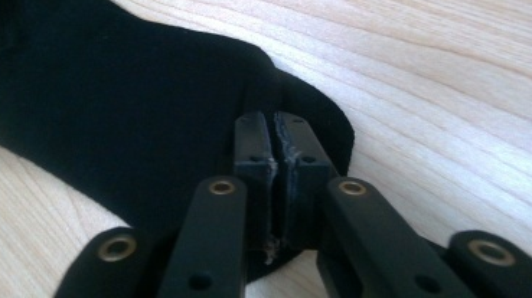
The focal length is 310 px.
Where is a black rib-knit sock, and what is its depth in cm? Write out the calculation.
Location: (108, 92)
Edge pixels: (76, 188), (158, 24)
Span in pixels = √((158 − 76)² + (188 − 24)²) = 183 px
True span ≈ 8.2 cm
Depth = focal length × true span / span in pixels = 310 × 8.2 / 183 = 13.9 cm
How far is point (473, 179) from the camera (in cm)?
10.3
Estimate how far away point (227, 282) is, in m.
0.048
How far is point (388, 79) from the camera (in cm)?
12.0
